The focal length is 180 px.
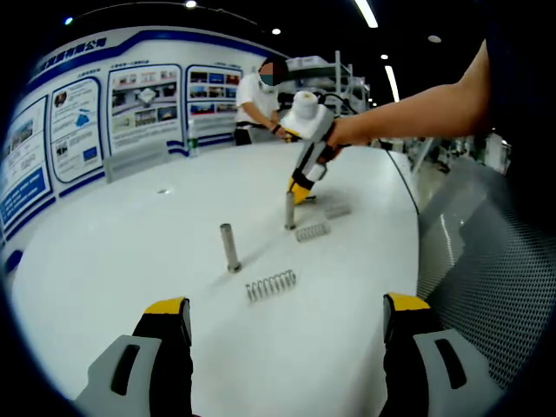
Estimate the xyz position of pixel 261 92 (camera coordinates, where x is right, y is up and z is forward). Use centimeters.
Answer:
(-17.2, 100.3, 128.5)

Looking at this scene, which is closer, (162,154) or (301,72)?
(162,154)

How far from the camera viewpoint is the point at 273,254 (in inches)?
9.04

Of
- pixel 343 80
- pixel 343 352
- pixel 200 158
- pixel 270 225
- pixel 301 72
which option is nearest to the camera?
pixel 343 352

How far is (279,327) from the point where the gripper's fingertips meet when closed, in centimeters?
4.7

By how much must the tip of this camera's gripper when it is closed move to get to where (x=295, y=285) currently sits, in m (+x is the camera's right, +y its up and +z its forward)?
(0.010, -0.017, 0.067)

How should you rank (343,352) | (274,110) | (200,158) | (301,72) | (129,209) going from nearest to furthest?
1. (343,352)
2. (129,209)
3. (200,158)
4. (274,110)
5. (301,72)

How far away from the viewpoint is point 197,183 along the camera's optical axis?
0.498m

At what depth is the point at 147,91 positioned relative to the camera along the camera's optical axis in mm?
1283

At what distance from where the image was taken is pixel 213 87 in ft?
6.419

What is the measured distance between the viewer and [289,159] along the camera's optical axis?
0.782 m

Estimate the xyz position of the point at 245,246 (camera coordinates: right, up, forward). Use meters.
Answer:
(-0.051, -0.045, 0.244)

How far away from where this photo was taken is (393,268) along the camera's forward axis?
0.195 m

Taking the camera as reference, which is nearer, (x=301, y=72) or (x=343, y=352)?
(x=343, y=352)

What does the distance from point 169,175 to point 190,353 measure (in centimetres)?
69.1

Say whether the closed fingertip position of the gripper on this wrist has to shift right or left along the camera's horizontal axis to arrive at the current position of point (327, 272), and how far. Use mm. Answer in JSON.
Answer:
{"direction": "right", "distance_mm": 48}

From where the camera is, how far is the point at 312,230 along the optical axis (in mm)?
271

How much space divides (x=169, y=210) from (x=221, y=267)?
22.8 centimetres

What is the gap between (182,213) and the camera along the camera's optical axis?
330 mm

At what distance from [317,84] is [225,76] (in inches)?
51.54

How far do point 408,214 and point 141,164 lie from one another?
3.924 feet

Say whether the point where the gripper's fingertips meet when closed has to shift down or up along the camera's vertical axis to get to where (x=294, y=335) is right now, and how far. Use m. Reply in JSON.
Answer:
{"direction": "down", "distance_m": 0.045}

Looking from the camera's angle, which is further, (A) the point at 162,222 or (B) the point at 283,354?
(A) the point at 162,222

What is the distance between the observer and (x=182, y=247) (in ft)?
0.773

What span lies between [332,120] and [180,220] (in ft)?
1.044

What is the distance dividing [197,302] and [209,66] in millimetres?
2760

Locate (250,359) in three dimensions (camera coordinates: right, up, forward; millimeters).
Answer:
(-25, -115, 110)
